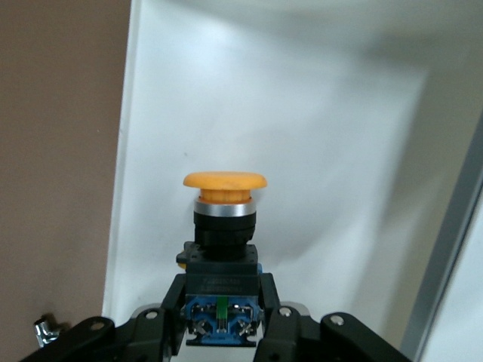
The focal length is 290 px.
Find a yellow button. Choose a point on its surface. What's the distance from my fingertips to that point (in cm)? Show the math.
Where the fingertips would meet: at (224, 288), depth ≈ 16.4 cm
Yellow button: at (220, 186), depth ≈ 13.8 cm
Forward = object depth - fingertip depth = 13.8 - 16.4 = -2.6 cm
Right of the fingertips ≈ 0.0 cm
Down from the fingertips ≈ -5.8 cm
Total distance = √(forward² + right² + down²) = √((-2.6)² + 0.0² + (-5.8)²) = 6.4 cm
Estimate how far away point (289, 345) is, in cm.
9.0
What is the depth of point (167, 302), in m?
0.128
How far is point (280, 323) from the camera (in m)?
0.110
